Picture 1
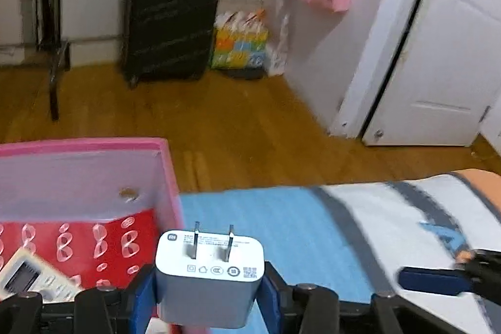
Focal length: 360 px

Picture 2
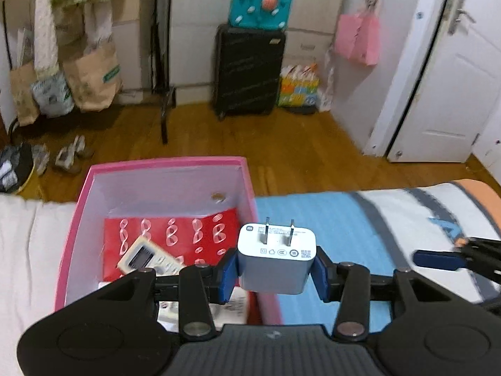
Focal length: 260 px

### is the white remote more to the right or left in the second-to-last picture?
Left

